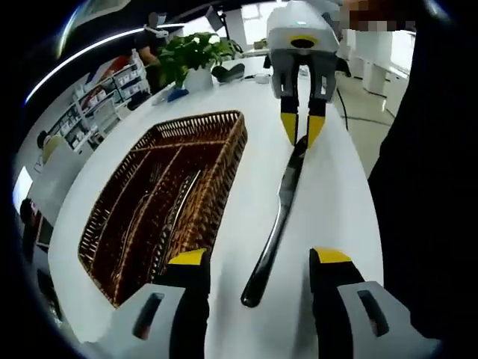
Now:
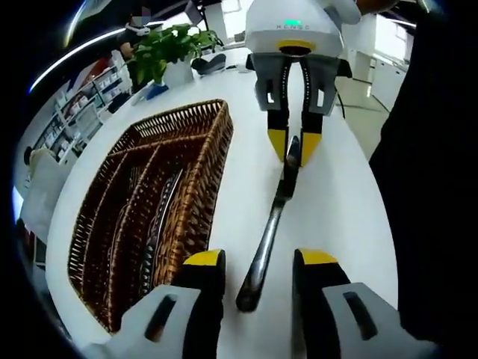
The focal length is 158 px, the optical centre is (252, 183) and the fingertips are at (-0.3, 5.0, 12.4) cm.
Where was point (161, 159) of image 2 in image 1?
[182, 159]
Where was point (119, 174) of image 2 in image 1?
[141, 168]
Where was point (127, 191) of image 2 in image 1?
[148, 183]
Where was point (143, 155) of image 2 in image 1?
[165, 154]
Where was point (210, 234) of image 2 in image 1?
[219, 224]
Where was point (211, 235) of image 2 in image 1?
[220, 226]
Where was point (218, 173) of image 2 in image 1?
[231, 175]
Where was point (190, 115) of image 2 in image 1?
[209, 122]
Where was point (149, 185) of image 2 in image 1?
[170, 180]
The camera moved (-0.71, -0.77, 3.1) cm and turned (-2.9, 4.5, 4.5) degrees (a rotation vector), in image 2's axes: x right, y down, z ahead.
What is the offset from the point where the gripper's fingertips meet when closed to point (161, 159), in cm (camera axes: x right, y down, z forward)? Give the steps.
Same point in image 1: (182, 159)
Lens distortion: too large to triangulate
Depth ~ 19.2 cm
Right of the camera ~ -12.8 cm
Down from the camera ~ -3.4 cm
From the fingertips = (right, down, depth) - fingertips = (-12.8, -3.4, 19.2) - (-0.3, 5.0, 12.4) = (-12.5, -8.4, 6.8) cm
Between the fingers? no
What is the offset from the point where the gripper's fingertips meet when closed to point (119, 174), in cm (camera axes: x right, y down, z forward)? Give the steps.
Same point in image 1: (141, 168)
Lens distortion: too large to triangulate
Depth ~ 18.5 cm
Right of the camera ~ -21.6 cm
Down from the camera ~ -1.5 cm
From the fingertips = (right, down, depth) - fingertips = (-21.6, -1.5, 18.5) - (-0.3, 5.0, 12.4) = (-21.3, -6.5, 6.1) cm
Between the fingers? no
